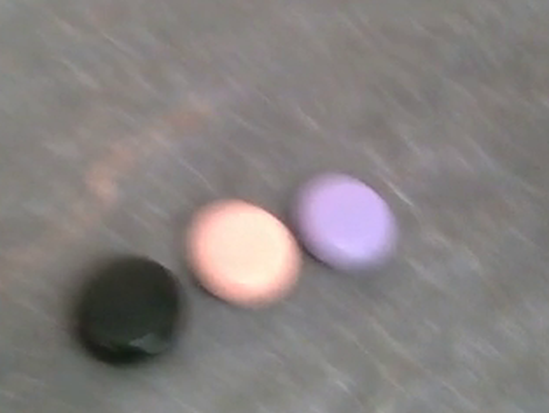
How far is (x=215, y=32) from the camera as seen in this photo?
0.414m

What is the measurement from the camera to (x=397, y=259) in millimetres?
360

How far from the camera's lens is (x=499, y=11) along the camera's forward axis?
1.643ft

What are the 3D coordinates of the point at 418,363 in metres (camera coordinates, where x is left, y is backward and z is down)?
(-0.068, -0.332, 0.074)

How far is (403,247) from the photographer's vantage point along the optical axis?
366 mm

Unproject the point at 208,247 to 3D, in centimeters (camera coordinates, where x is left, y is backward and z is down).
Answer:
(3.0, -31.4, 1.9)

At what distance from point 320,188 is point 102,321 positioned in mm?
129

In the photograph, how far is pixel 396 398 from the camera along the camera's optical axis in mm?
319

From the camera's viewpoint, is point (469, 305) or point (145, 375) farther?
point (469, 305)

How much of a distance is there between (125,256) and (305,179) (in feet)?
0.353

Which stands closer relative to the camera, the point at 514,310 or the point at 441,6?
the point at 514,310

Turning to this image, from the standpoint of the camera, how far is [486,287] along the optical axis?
0.366m

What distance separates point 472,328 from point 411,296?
0.112ft

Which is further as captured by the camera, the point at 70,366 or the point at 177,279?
the point at 177,279

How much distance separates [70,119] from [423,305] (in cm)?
20.4

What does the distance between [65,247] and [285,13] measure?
0.216 meters

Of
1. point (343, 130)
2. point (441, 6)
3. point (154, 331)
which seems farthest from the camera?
point (441, 6)

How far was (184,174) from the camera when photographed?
35.4 centimetres

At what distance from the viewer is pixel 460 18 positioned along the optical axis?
0.484 metres

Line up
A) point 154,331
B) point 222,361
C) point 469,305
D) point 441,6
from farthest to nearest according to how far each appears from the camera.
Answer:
point 441,6 → point 469,305 → point 222,361 → point 154,331

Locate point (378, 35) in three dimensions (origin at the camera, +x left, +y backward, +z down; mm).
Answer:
(-68, -451, -112)

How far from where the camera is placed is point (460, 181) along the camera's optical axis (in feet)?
1.316

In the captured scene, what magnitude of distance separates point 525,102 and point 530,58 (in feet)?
0.148
